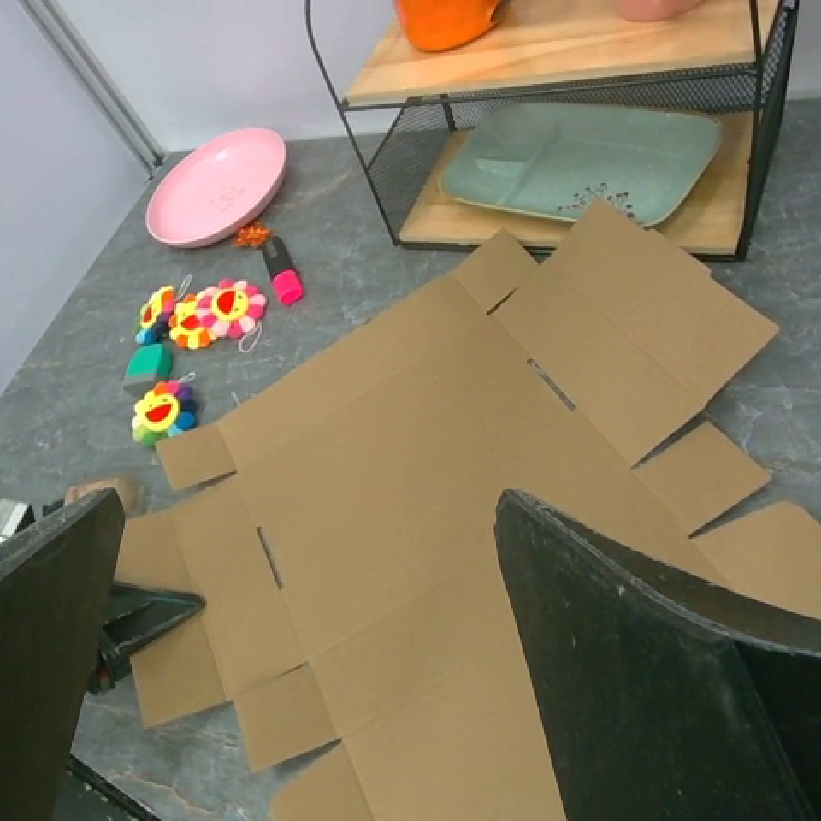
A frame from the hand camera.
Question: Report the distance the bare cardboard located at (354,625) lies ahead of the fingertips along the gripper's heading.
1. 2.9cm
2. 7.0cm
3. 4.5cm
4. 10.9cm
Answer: 4.

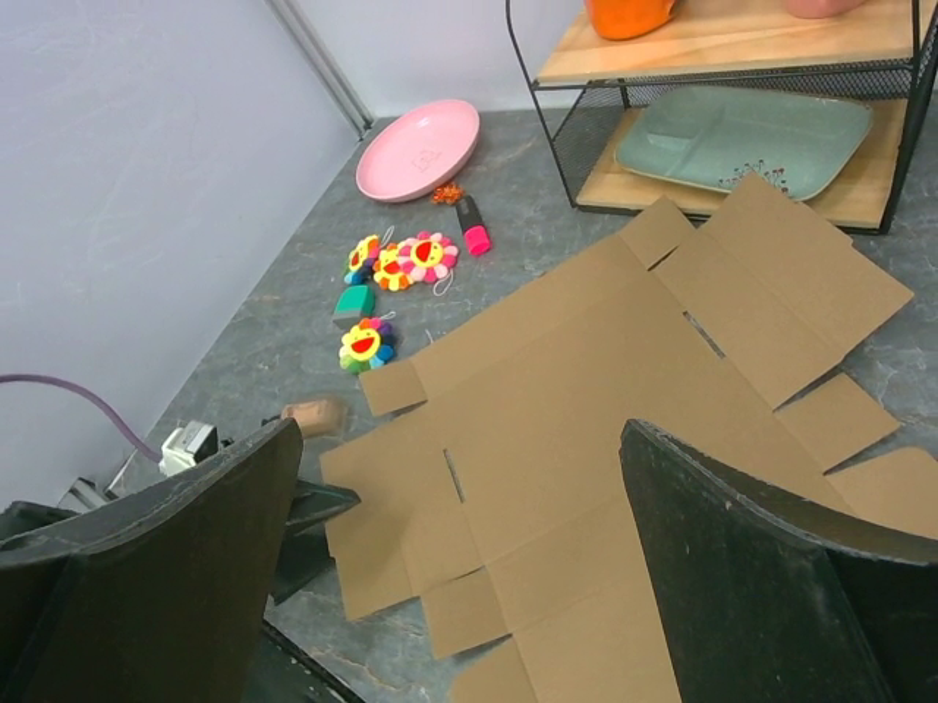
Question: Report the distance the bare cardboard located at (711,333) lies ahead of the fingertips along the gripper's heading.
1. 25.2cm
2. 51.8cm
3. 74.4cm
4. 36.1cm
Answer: 1.

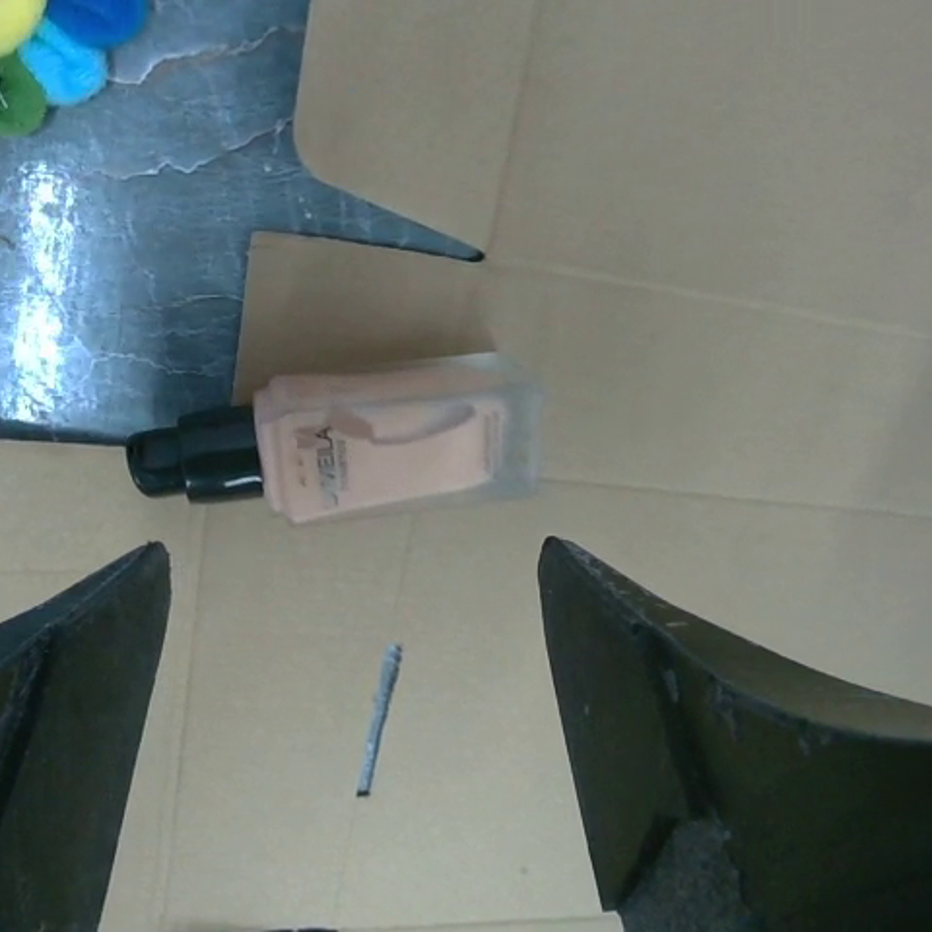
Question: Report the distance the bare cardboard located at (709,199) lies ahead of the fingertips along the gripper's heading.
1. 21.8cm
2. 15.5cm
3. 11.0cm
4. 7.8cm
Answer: 3.

